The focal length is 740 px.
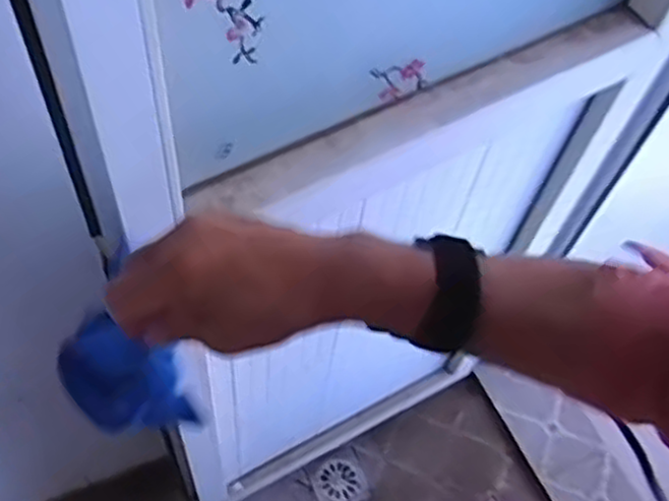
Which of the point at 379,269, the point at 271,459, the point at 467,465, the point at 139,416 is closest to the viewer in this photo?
the point at 379,269

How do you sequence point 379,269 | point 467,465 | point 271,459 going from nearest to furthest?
1. point 379,269
2. point 271,459
3. point 467,465

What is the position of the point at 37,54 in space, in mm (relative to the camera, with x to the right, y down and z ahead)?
(-167, -109, 399)

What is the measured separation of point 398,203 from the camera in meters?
0.721

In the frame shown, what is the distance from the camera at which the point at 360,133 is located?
2.005 feet

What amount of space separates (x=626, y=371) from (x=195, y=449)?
3.130ft

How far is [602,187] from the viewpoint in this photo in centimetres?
98.8

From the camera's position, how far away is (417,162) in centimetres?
67.8

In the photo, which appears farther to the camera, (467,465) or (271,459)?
(467,465)

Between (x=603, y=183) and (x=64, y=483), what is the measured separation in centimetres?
99.2

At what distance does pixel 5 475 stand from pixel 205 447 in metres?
0.360

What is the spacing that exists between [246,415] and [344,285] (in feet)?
3.044

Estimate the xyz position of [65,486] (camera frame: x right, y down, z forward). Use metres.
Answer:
(-0.479, 0.419, 1.259)

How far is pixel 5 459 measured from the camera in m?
1.202

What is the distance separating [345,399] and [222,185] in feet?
2.562

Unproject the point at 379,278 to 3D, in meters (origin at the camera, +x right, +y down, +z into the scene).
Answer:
(0.019, 0.014, 0.355)

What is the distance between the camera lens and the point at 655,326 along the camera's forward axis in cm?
34.8

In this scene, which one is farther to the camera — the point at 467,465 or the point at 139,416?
the point at 467,465

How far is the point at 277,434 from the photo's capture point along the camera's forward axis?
1.256m

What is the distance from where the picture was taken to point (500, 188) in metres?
0.845

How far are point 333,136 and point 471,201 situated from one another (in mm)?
269

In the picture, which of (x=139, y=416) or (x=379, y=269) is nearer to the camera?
(x=379, y=269)

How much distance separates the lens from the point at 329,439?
1312mm
